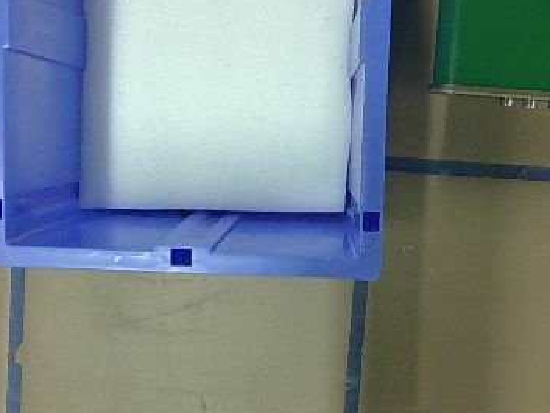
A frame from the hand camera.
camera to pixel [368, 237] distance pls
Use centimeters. Somewhere near 35.5 centimeters.
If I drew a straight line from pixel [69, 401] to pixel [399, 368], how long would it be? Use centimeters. Somewhere around 23.5 centimeters.
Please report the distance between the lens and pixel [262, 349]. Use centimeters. That's 50.8 centimeters.
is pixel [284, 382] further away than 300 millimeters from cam yes
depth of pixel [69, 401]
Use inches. I'd estimate 20.6 inches.
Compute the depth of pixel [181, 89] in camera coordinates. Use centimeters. It's roughly 45.8 centimeters from the lens.
